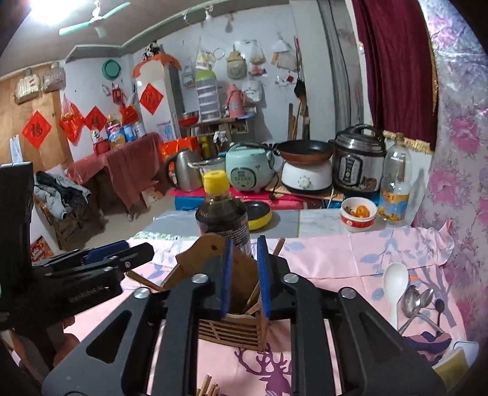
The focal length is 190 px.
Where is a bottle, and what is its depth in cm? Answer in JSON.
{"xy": [222, 215], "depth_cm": 24.7}
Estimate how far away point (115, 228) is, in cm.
161.5
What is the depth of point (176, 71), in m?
2.02
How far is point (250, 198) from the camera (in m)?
0.83
